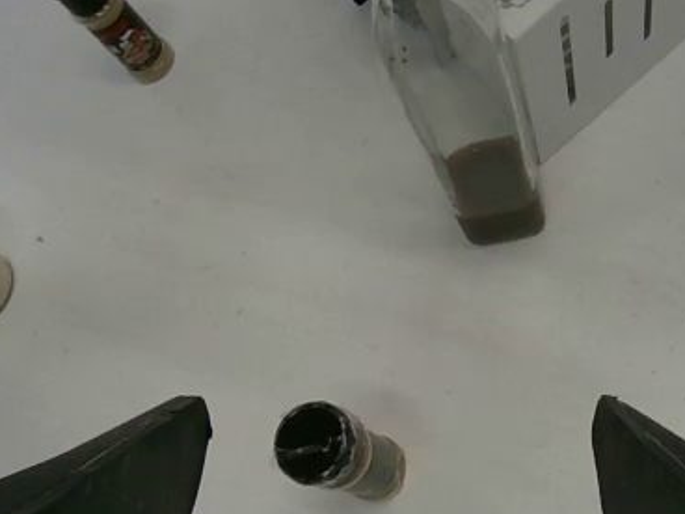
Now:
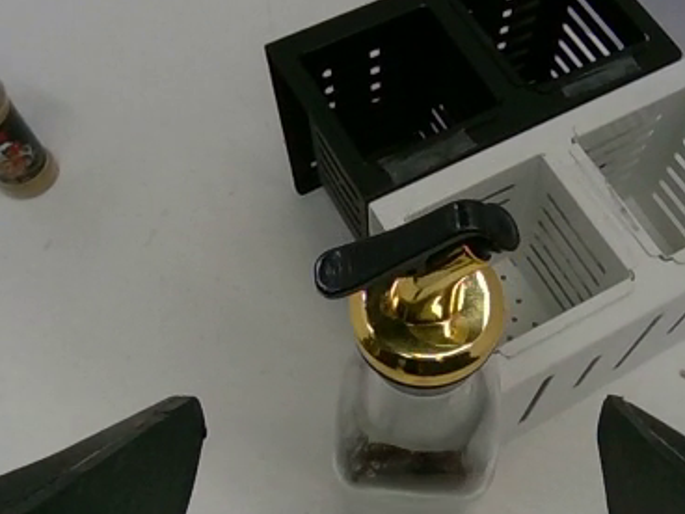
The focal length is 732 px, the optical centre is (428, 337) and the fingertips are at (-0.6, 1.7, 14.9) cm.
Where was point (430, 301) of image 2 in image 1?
out of view
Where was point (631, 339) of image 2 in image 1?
out of view
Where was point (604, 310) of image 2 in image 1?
out of view
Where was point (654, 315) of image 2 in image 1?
out of view
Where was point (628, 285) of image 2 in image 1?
out of view
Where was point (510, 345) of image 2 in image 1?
out of view
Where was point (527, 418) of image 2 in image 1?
[576, 96]
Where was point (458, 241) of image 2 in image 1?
out of view
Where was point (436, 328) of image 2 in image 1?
out of view
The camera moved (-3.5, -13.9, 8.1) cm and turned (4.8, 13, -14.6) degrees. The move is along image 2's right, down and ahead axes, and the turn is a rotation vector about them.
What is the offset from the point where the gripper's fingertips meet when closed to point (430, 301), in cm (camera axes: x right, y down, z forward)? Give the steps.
Match in image 1: out of view, so can't triangulate
Estimated depth ≈ 15.7 cm
Right of the camera = (x - centre x) · depth / focal length = (430 - 428) · 15.7 / 732 = 0.0 cm
Down from the camera = (y - centre y) · depth / focal length = (301 - 337) · 15.7 / 732 = -0.8 cm
From the fingertips = (right, down, depth) - fingertips = (0.0, -0.8, 15.7) - (-0.6, 1.7, 14.9) = (0.6, -2.5, 0.8) cm
Between the fingers? no
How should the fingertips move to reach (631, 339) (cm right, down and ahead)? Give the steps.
Match in image 1: out of view, so can't triangulate
Estimated depth ≈ 35.8 cm
Right of the camera = (x - centre x) · depth / focal length = (631 - 428) · 35.8 / 732 = 9.9 cm
Down from the camera = (y - centre y) · depth / focal length = (339 - 337) · 35.8 / 732 = 0.1 cm
From the fingertips = (right, down, depth) - fingertips = (9.9, 0.1, 35.8) - (-0.6, 1.7, 14.9) = (10.5, -1.6, 20.9) cm
Between the fingers? no
